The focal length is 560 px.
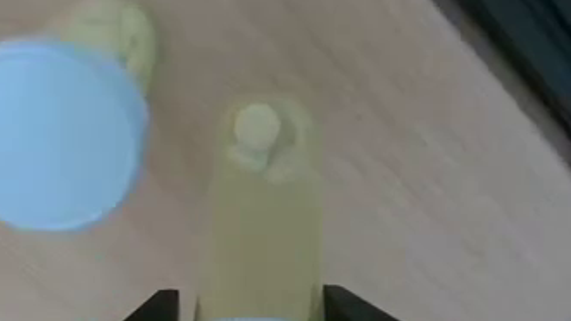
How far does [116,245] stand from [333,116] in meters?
0.07

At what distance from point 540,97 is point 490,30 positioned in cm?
2.8

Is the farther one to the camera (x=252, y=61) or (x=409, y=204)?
(x=409, y=204)

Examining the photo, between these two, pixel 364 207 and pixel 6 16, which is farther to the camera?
pixel 364 207

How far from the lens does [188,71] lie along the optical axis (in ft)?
0.42

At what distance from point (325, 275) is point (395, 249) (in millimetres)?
20

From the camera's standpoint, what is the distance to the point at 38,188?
0.228ft

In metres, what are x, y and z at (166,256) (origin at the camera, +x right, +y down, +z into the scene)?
(-0.032, 0.026, 0.148)

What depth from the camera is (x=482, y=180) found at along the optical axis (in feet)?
0.49

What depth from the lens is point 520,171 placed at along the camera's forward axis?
0.15 m

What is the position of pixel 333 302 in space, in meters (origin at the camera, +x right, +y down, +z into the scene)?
(0.008, 0.025, 0.097)

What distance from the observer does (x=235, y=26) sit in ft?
0.41

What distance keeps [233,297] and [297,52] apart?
0.06 m

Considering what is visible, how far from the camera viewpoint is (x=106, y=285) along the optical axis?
150 millimetres

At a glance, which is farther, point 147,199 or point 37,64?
point 147,199

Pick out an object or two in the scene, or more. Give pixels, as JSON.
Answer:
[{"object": "yellowish bottle", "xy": [263, 256]}]

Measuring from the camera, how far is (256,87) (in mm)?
131

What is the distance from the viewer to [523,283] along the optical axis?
16.4 cm
